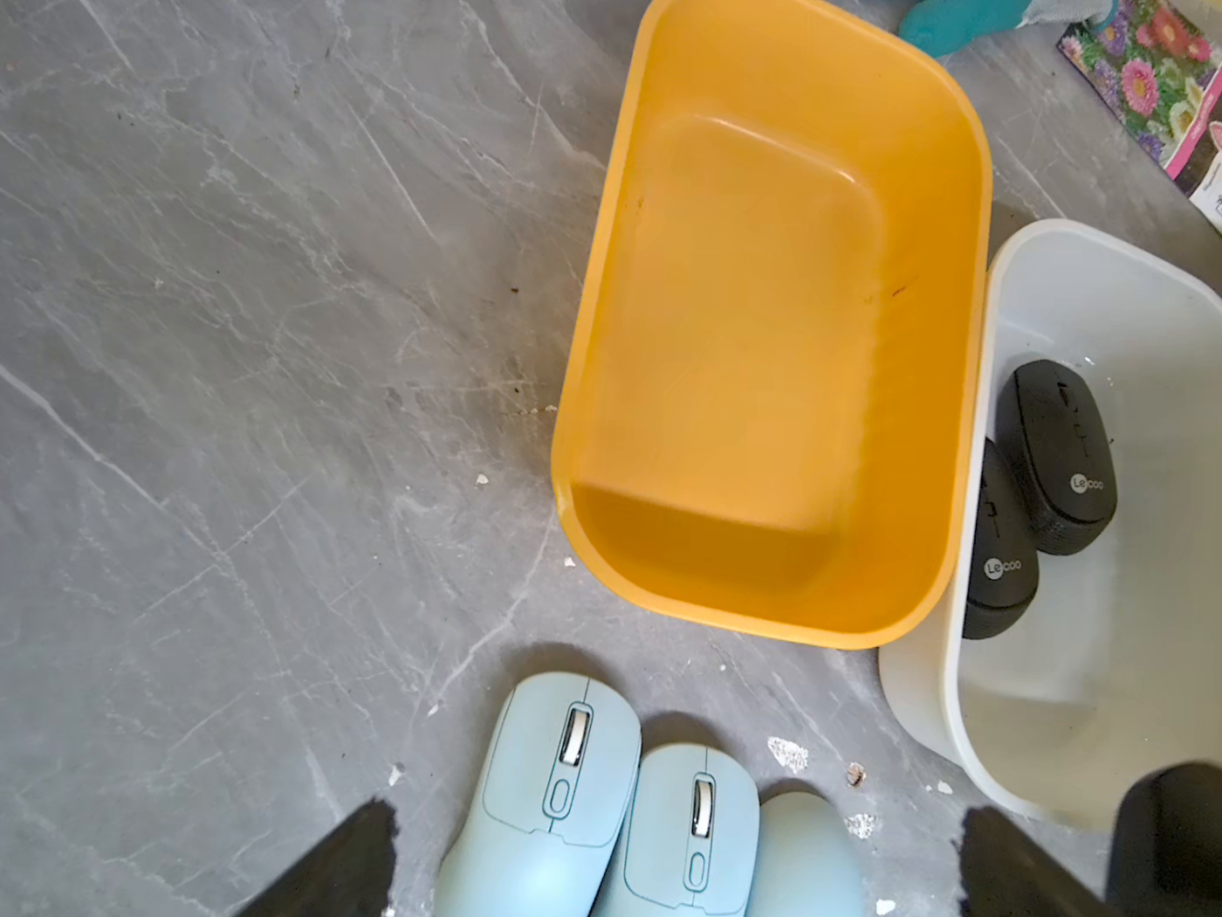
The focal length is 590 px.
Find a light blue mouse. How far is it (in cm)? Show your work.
Location: (526, 860)
Edges: (472, 805), (609, 857)
Apparent size = sqrt((609 - 472)^2 + (857 - 805)^2) = 147 px
Physical size ≈ 5.3 cm
Distance = focal length * physical size / apparent size = 590 * 5.3 / 147 = 21.3 cm
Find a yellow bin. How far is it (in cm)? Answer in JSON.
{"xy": [765, 434], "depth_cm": 28.5}
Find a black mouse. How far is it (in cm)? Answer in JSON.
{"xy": [1050, 430], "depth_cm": 30.2}
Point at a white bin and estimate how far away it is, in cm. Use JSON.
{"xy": [1108, 692], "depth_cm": 31.7}
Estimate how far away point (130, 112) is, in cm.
23.1
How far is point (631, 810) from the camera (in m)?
0.230
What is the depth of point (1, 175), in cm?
21.7
